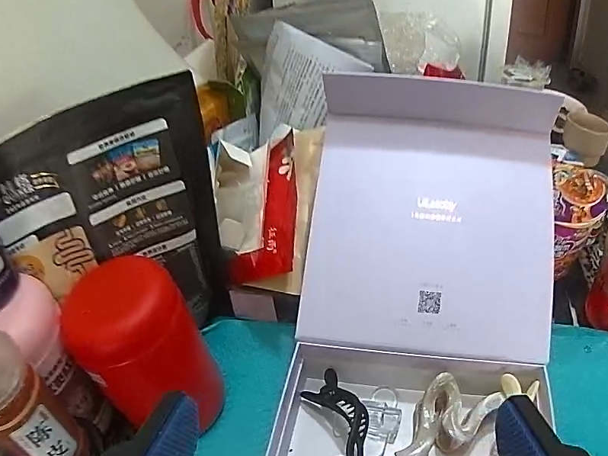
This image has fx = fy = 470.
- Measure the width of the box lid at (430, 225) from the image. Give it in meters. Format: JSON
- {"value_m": 0.219}
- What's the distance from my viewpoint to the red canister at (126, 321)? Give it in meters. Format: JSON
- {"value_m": 0.302}
